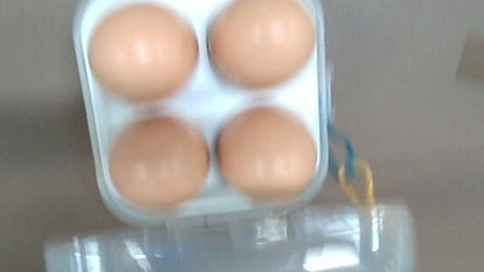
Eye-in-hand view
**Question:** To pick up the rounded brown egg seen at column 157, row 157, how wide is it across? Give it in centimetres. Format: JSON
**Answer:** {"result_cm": 4.3}

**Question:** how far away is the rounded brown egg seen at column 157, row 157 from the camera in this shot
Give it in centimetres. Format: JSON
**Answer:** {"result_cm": 18.9}

